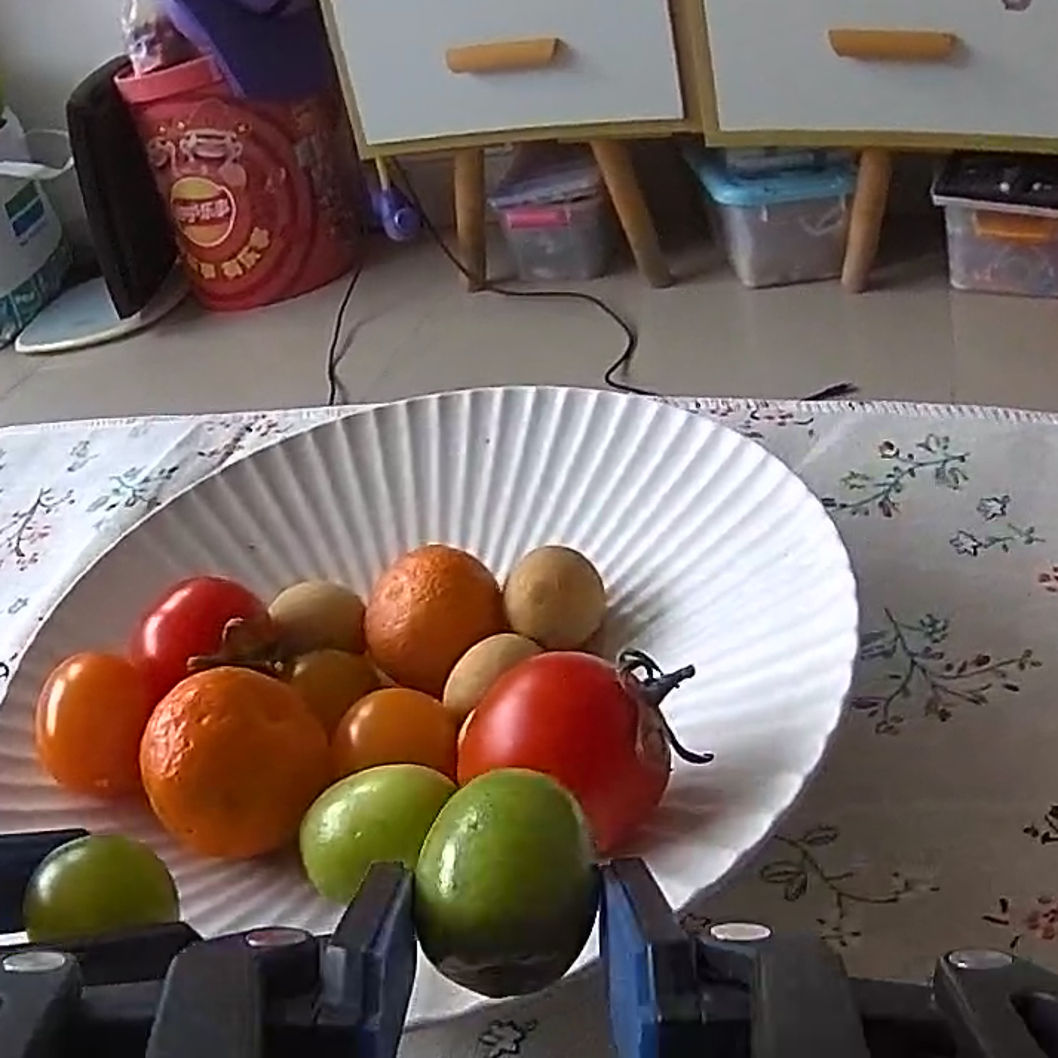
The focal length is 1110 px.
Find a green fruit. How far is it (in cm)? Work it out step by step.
Pixel: (509, 858)
Edge pixels: (505, 770), (505, 994)
Apparent size = 994 - 770 = 224 px
Actual size ~ 2.9 cm
Depth = focal length * actual size / apparent size = 1110 * 2.9 / 224 = 14.4 cm
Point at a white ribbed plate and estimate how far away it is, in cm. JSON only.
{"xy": [723, 564], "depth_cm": 26.3}
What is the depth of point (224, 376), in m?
1.25
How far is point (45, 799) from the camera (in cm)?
24.3
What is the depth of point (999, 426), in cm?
33.2
